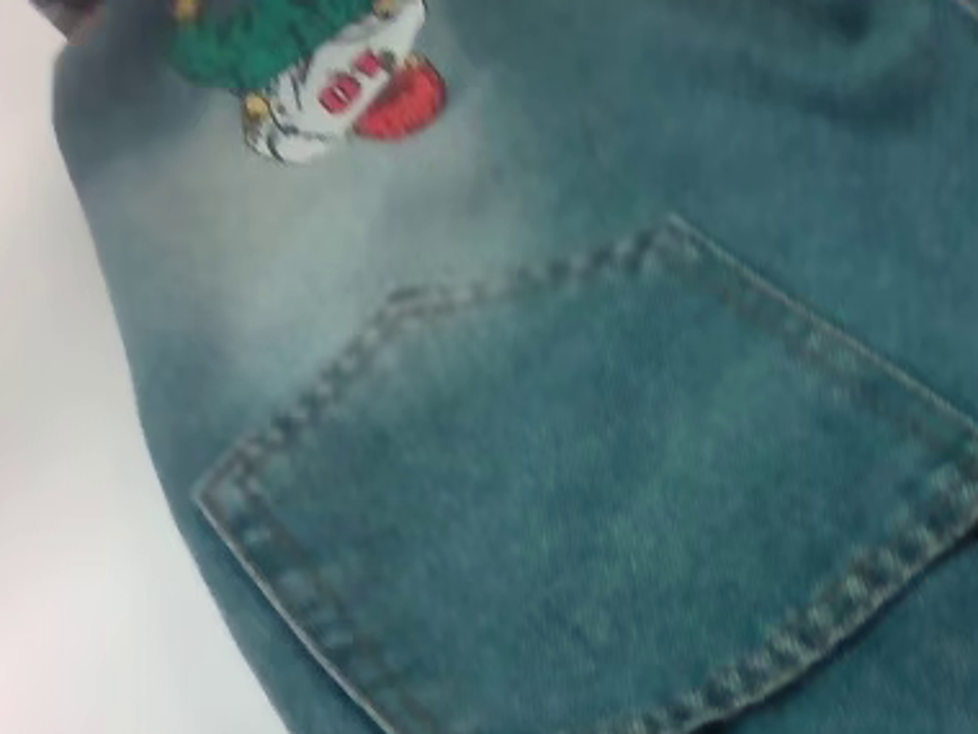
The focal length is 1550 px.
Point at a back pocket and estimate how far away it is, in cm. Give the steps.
Position in the image: (593, 495)
Edges: (365, 707), (799, 304)
Size in pixels = √((799 − 365)² + (707 − 304)²) = 592 px
Real size ≈ 11.9 cm
Distance = focal length × real size / size in pixels = 1550 × 11.9 / 592 = 31.2 cm
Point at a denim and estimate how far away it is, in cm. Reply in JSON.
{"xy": [840, 500], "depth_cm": 28.6}
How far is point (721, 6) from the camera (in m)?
0.383
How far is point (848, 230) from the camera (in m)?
0.327
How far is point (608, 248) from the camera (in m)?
0.348
